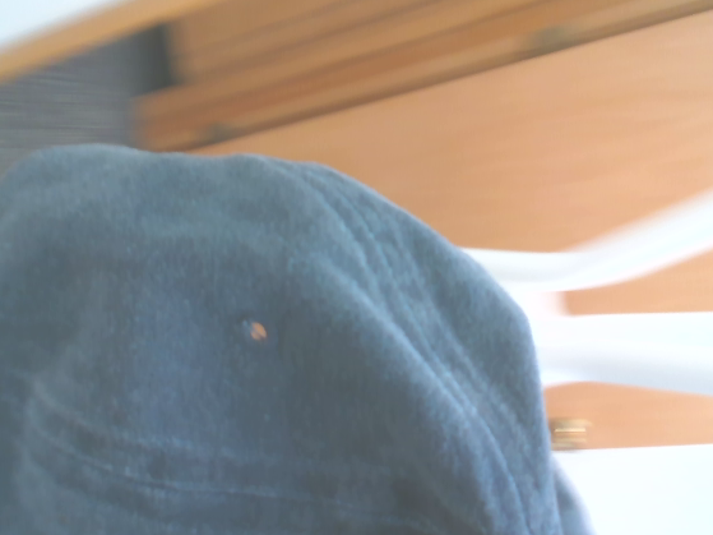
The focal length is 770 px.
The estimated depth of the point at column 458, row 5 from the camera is 1.673 metres.
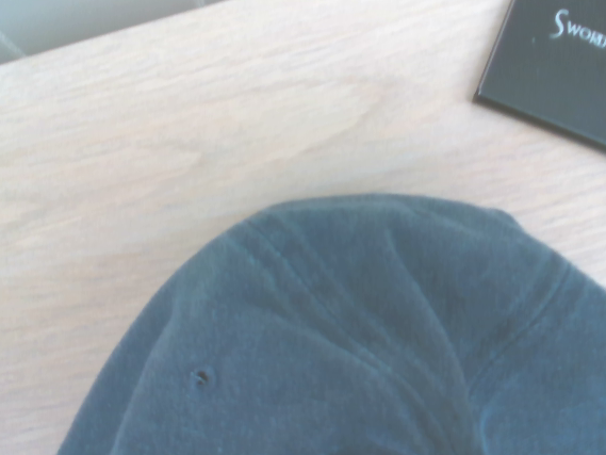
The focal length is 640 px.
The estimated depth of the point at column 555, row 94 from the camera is 0.222 metres.
